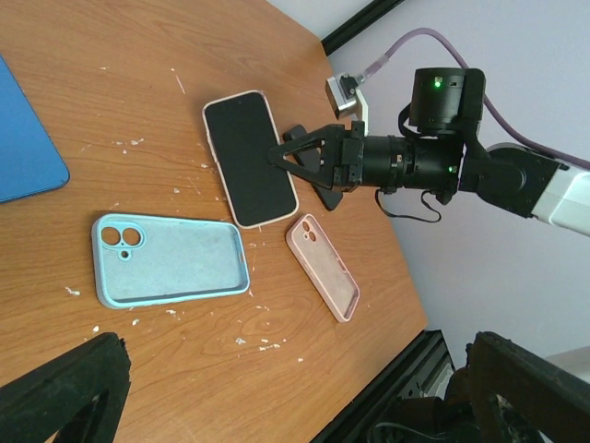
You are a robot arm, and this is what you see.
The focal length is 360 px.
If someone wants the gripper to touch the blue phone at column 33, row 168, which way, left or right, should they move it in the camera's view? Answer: left
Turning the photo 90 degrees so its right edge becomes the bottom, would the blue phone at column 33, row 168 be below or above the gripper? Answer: above
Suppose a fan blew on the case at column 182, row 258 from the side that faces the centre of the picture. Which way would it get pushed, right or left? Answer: left
